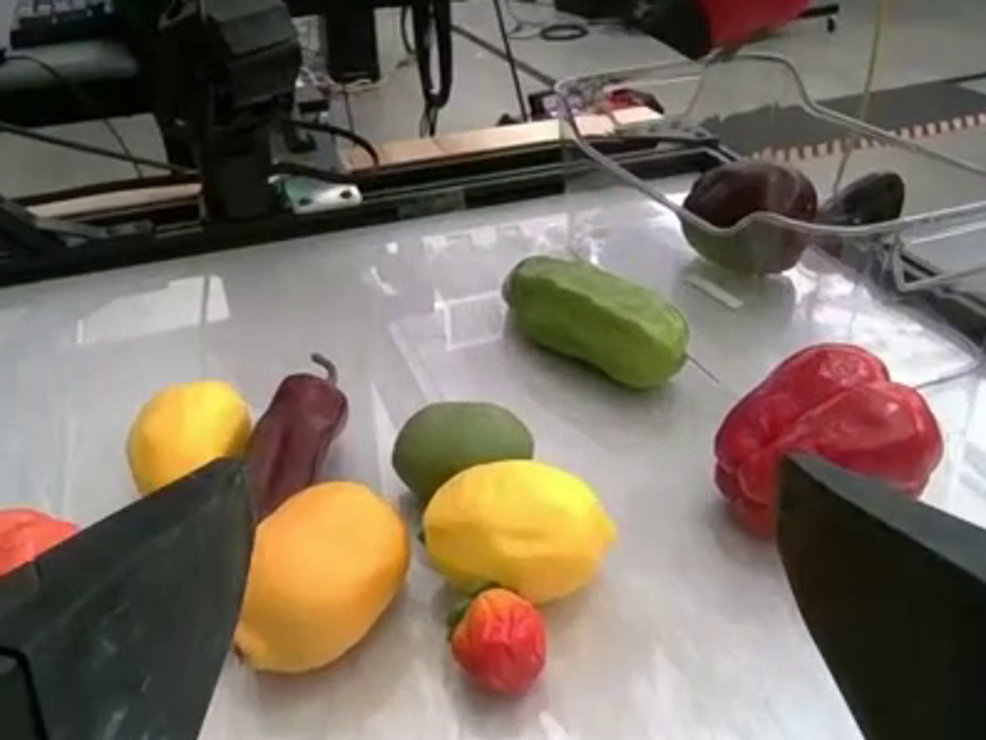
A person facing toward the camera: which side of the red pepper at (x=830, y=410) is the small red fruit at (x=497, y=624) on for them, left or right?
Right.

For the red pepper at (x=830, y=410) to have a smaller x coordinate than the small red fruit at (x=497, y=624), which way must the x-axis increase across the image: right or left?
Left.

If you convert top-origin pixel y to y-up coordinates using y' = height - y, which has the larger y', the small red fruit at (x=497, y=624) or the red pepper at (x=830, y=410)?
The red pepper.

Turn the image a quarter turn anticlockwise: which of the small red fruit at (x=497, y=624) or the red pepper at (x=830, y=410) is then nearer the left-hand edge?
The red pepper.

